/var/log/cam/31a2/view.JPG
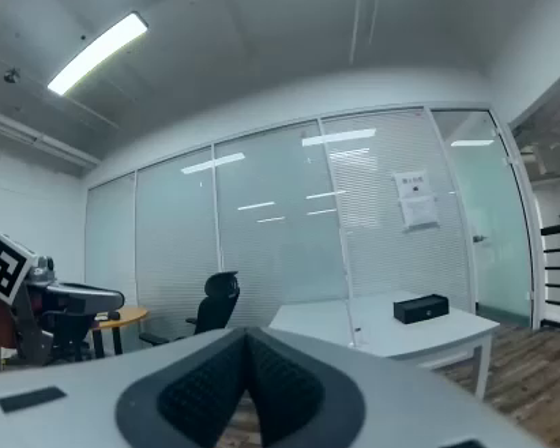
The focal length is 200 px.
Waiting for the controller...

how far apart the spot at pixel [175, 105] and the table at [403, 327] 3.05 metres
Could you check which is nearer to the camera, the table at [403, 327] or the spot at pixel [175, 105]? the table at [403, 327]
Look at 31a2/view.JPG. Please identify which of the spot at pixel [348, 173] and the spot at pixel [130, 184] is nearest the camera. the spot at pixel [348, 173]
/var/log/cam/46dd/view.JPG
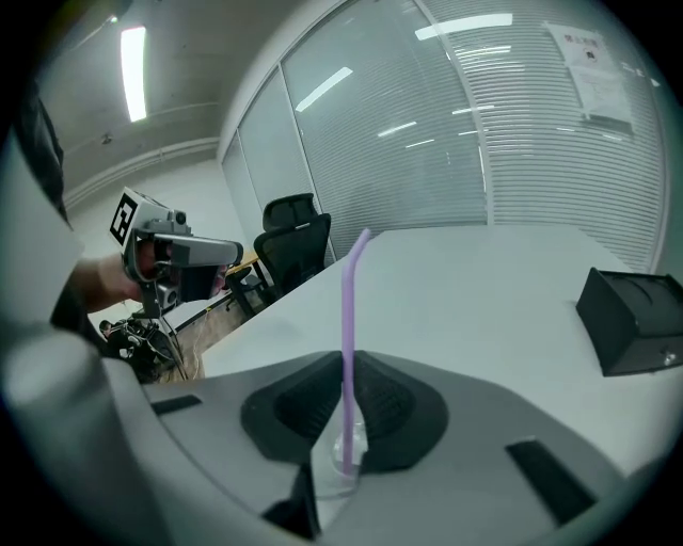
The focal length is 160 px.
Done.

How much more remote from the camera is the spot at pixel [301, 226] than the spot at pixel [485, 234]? 0.32 metres
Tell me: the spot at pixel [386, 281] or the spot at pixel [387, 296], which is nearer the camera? the spot at pixel [387, 296]
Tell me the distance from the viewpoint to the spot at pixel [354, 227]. 1.10 metres
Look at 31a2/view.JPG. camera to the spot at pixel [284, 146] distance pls 1.87 metres
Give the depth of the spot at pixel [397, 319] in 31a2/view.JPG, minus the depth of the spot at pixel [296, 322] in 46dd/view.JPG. 0.60 metres
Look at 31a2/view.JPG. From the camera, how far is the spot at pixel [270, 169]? 1.86 metres
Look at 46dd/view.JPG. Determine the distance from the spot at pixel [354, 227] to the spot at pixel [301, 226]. 0.41 metres
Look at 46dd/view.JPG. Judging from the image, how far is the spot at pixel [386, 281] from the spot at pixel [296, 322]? 0.24 metres
